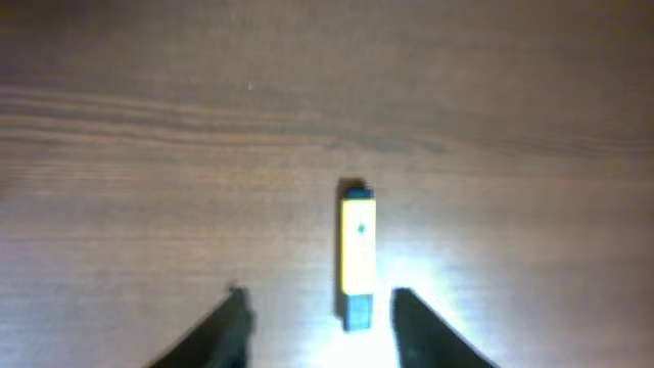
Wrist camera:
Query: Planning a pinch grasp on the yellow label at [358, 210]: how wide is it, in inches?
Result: 1.1 in or so.
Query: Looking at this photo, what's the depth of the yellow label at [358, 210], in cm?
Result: That's 25.7 cm.
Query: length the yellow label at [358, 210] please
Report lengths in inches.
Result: My estimate is 3.0 in.
